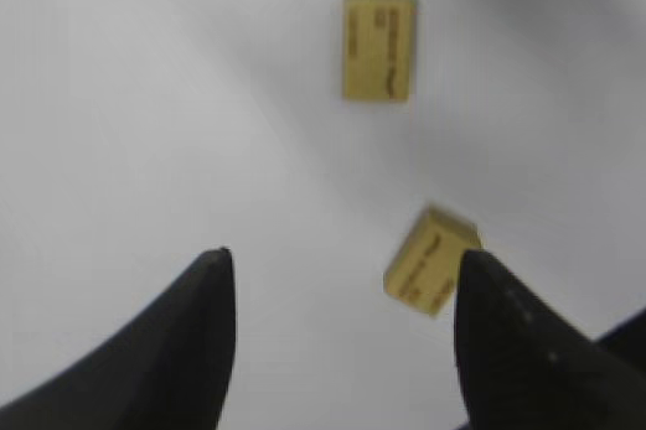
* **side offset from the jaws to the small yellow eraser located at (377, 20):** right 11 mm
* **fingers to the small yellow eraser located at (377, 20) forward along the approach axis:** 89 mm
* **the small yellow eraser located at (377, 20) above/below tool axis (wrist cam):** up 40 mm
